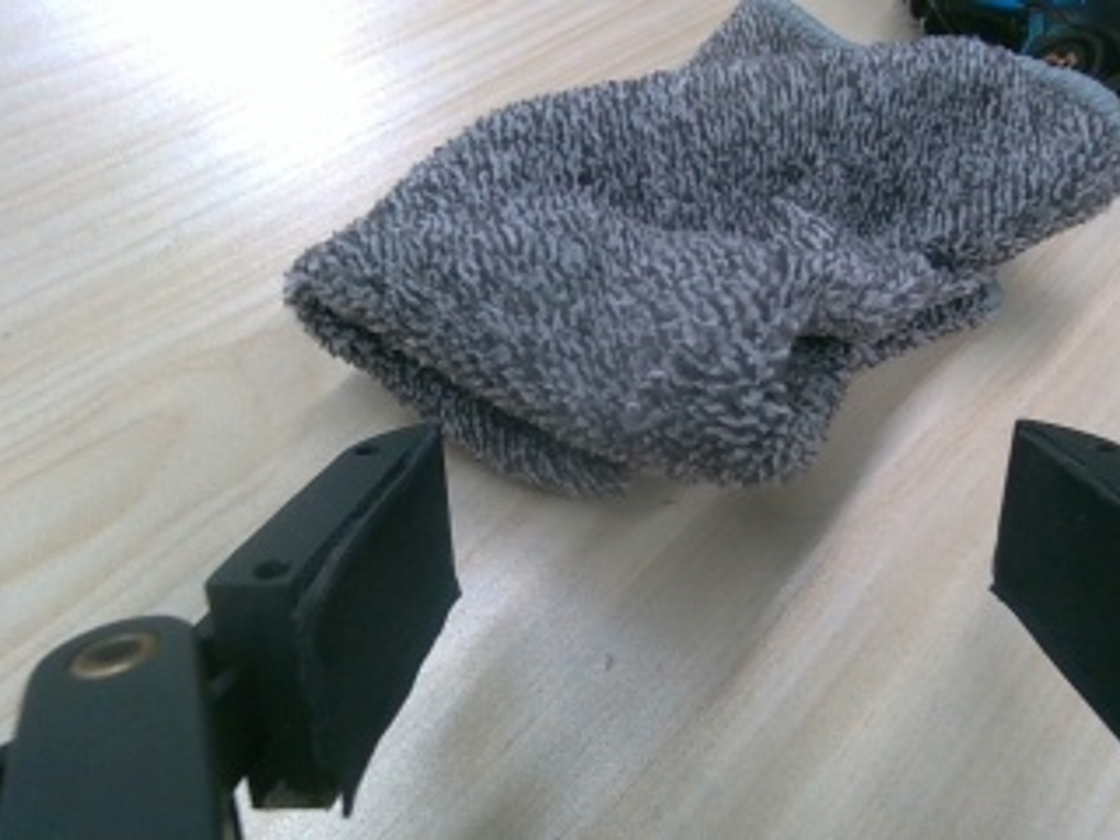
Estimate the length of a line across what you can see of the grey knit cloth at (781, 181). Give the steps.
Physical size ≈ 12.5 cm
Edge pixels: (455, 437), (962, 40)
Size in pixels = √((962 - 455)² + (437 - 40)²) = 644 px
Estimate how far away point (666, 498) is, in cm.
14.8
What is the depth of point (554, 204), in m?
0.129
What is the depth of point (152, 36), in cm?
20.2
